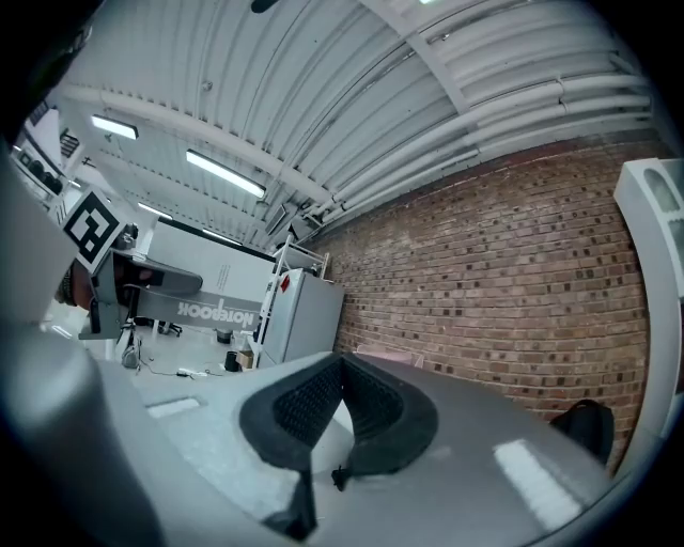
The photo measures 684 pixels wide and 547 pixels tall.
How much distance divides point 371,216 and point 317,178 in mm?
947

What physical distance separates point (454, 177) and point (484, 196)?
36.3 centimetres

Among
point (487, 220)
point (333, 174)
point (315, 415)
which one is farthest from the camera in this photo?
point (333, 174)

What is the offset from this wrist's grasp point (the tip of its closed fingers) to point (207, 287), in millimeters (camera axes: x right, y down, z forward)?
(-185, -33, 87)

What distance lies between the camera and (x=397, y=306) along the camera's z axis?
1230 mm

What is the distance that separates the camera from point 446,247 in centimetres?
105.7

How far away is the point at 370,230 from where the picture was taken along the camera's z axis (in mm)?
1797

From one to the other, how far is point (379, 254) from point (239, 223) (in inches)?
150.67

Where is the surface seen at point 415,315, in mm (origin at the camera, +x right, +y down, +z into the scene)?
(532, 302, 1087)

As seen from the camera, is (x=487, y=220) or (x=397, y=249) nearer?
(x=487, y=220)

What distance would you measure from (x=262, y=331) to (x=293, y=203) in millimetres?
2139

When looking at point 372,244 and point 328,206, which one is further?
point 328,206

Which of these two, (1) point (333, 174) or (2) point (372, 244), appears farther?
(1) point (333, 174)

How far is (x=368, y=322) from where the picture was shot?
55.16 inches

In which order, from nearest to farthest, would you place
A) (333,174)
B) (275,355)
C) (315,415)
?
(315,415), (275,355), (333,174)

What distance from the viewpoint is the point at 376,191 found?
1571mm

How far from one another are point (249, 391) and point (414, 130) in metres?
1.953

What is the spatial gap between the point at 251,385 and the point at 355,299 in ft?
5.202

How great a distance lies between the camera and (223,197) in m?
2.717

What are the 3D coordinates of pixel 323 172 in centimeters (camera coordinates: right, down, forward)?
(-24.1, -134.2, 191.9)

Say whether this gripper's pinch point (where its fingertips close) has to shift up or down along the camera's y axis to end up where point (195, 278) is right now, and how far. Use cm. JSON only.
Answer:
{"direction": "up", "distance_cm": 4.7}

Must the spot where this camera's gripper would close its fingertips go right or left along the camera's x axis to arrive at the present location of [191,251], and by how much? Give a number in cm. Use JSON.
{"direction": "left", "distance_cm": 19.4}

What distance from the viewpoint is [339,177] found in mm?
1957

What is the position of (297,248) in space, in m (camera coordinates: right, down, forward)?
(-0.557, -0.325, 1.989)

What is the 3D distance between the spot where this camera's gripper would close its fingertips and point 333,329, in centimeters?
154.1

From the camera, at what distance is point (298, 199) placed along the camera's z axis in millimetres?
2513

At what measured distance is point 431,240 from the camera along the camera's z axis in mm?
1169
